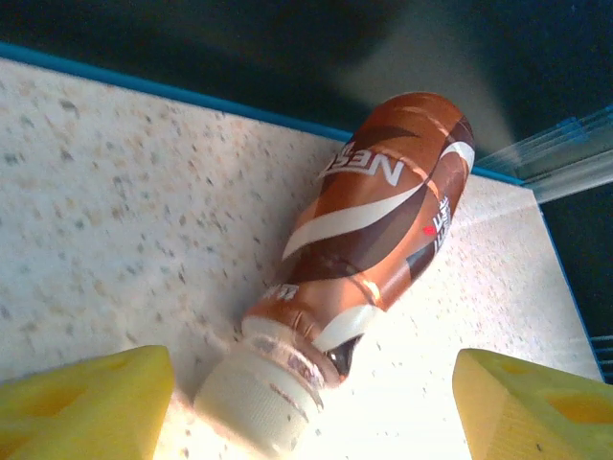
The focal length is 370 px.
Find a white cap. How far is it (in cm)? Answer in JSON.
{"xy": [256, 404], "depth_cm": 9.8}
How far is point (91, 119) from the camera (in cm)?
11.4
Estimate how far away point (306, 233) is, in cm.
12.9
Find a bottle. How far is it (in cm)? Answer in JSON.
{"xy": [374, 229], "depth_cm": 12.5}
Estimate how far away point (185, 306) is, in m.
0.118
